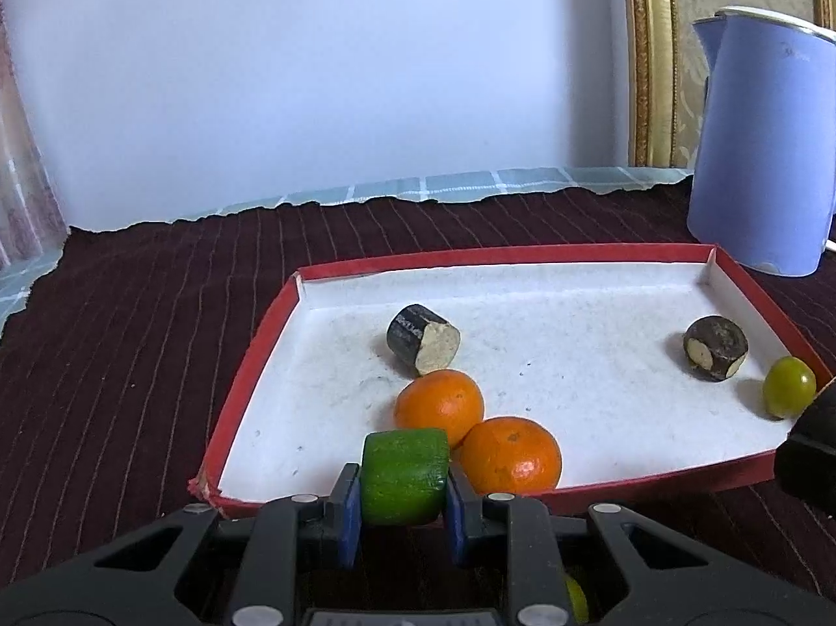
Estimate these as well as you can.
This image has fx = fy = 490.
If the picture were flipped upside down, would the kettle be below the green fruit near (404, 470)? yes
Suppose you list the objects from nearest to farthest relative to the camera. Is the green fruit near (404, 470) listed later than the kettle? no
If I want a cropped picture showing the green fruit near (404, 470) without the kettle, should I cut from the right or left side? right
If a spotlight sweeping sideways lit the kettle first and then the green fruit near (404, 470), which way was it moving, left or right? left
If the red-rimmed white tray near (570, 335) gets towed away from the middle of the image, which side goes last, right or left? left
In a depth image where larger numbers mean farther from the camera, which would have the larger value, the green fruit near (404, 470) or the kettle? the kettle
